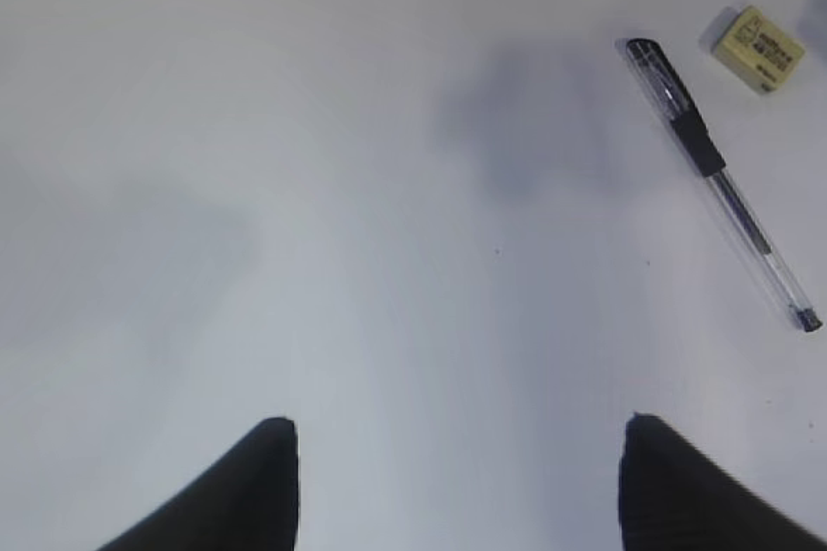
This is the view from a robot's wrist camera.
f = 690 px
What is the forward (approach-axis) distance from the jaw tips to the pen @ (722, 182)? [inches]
8.1 in
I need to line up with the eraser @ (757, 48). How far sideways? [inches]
right: 5.1 in
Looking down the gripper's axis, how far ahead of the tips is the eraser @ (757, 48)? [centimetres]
21.6 cm
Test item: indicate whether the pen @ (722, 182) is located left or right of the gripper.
right
